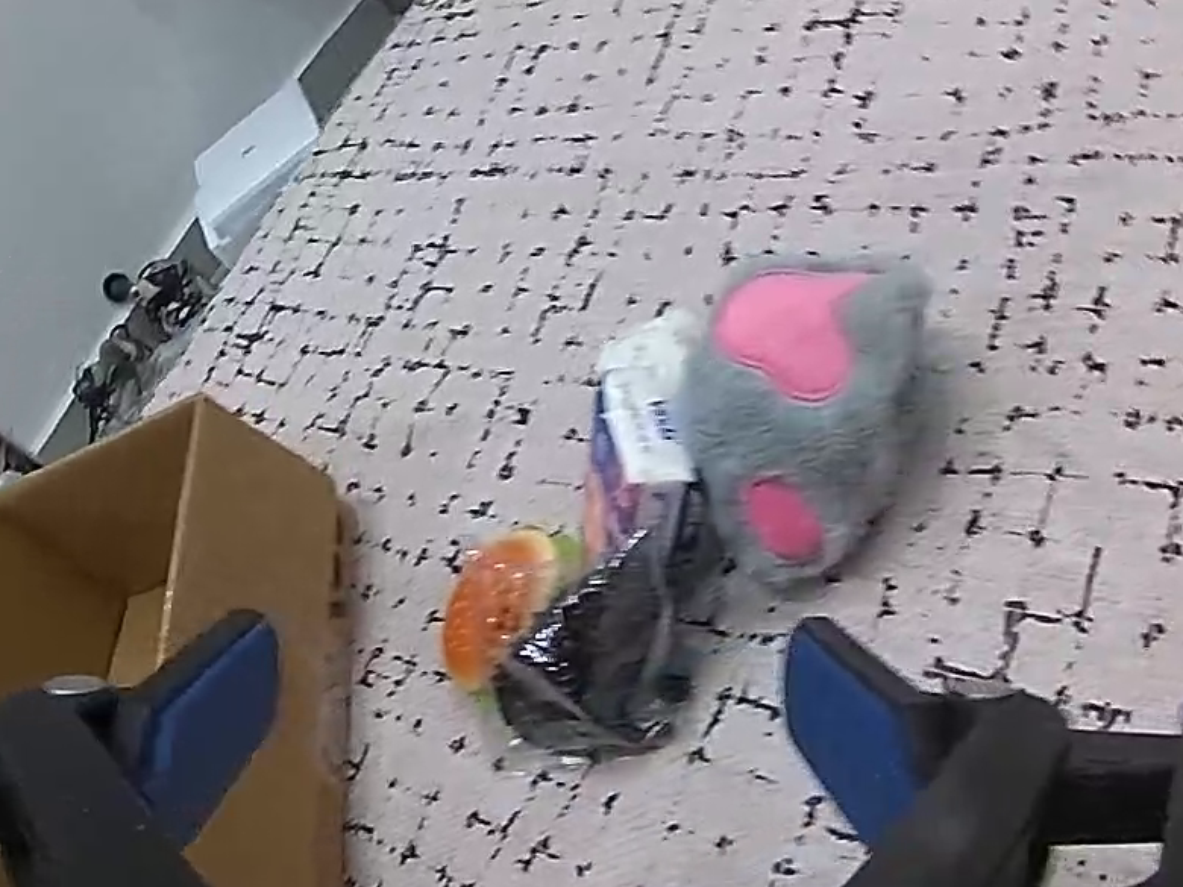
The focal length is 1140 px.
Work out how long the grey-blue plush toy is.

The span of the grey-blue plush toy along its longest direction is 3.8 in.

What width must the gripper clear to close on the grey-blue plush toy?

A grasp on the grey-blue plush toy requires a jaw opening of about 2.6 in.

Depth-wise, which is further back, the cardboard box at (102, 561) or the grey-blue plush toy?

Seen from the camera, of the cardboard box at (102, 561) and the grey-blue plush toy the further one is the cardboard box.

